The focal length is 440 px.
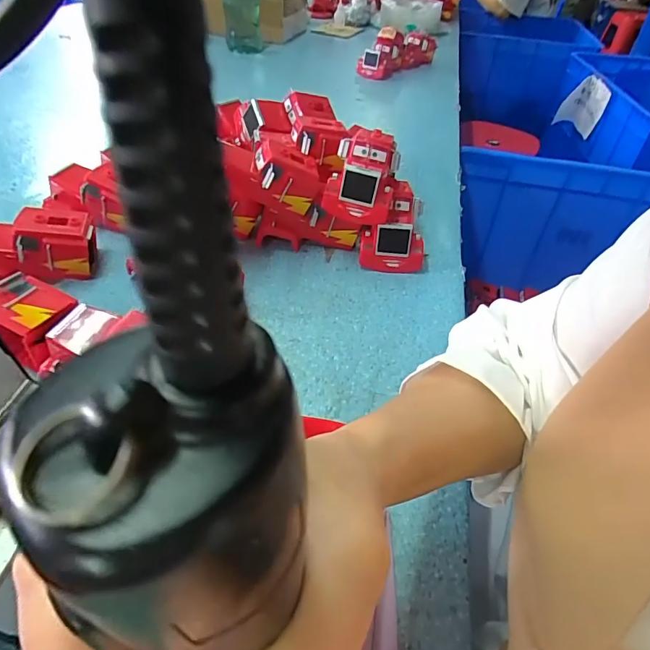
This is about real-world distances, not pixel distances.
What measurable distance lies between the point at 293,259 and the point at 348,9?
1.223 m

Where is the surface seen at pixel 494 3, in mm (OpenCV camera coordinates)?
(691, -1312, 1670)

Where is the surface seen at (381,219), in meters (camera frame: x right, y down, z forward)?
(0.062, -0.116, 0.471)

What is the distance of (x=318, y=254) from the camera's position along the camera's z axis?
521mm

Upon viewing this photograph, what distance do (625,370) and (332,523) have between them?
0.143m

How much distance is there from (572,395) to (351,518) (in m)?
0.135

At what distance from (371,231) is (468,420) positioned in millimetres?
308

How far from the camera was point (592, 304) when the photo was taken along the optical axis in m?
0.224

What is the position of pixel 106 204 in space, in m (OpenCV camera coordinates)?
(-0.249, -0.139, 0.510)

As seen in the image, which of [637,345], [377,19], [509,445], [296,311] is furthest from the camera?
[377,19]

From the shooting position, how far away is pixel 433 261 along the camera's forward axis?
514mm

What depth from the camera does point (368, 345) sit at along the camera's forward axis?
43.1cm

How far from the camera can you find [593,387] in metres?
0.193

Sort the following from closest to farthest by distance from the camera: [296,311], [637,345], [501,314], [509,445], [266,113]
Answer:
1. [637,345]
2. [509,445]
3. [501,314]
4. [296,311]
5. [266,113]

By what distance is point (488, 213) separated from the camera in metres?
0.854

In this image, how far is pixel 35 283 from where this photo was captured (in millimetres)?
402

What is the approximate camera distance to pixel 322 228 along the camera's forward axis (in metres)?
0.506

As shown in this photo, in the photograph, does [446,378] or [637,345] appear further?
[446,378]

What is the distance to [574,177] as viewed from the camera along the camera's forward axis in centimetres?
77.7

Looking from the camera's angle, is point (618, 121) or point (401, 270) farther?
point (618, 121)

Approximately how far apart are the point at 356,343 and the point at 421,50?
97.5 centimetres

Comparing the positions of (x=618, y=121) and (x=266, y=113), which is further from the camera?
(x=618, y=121)

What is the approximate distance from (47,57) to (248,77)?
1.684 ft
